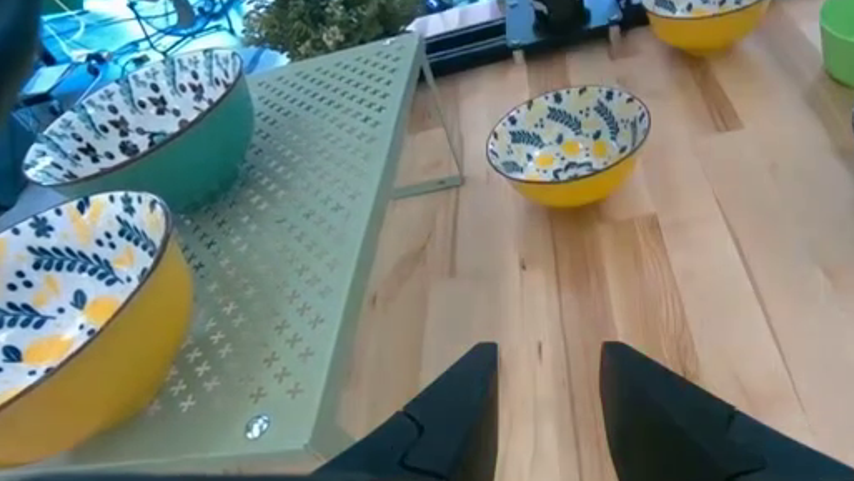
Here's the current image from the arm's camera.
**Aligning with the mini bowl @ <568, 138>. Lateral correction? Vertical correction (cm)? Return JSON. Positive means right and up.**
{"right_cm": 4.3, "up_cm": 1.0}

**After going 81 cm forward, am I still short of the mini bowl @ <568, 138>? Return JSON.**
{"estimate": false}

